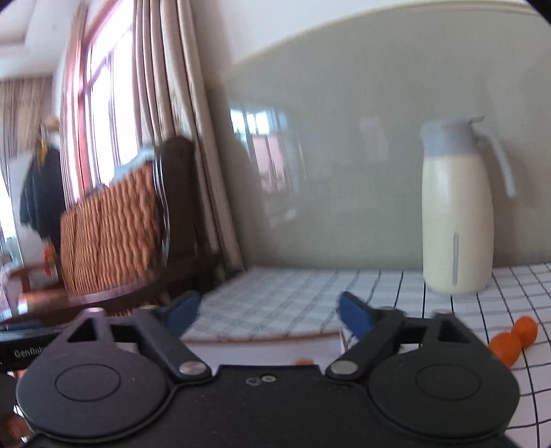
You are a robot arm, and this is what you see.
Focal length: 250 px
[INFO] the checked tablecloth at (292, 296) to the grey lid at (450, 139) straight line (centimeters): 38.2
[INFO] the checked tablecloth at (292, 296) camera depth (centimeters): 47.0
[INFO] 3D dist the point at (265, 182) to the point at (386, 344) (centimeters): 59.6
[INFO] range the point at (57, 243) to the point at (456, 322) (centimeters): 233.2
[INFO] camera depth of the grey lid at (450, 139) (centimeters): 28.5
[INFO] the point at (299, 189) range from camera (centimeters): 59.1
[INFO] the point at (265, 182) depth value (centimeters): 63.8
